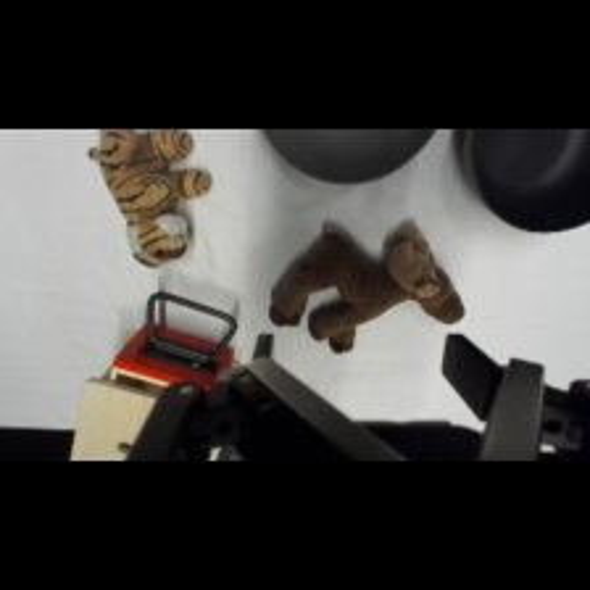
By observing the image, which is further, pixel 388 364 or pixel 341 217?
pixel 388 364

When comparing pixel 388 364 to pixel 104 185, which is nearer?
pixel 104 185

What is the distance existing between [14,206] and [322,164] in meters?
0.35

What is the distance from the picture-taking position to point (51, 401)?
0.46 metres

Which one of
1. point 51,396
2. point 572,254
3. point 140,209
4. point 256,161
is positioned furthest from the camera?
point 51,396

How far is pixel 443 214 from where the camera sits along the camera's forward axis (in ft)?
1.21

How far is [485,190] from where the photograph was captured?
0.35m

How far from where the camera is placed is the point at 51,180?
13.68 inches

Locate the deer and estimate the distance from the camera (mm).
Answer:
[362, 288], 352 mm

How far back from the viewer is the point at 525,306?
0.42 metres

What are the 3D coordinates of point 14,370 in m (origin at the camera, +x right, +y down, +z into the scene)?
(-0.387, 0.098, 0.437)

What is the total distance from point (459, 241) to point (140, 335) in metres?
0.40

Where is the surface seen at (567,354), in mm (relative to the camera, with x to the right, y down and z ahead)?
(379, 77, 445)

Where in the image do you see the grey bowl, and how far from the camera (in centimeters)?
(346, 151), 33.0 centimeters

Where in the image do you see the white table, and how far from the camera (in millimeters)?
[53, 264], 383 millimeters

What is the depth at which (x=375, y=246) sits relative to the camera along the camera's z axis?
0.38 metres

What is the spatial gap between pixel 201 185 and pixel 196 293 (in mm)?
133

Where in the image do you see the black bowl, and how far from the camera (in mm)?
(528,177), 351 mm

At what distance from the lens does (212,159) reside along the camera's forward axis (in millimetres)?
342

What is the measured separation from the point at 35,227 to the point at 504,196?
1.741 ft

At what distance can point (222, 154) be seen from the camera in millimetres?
340
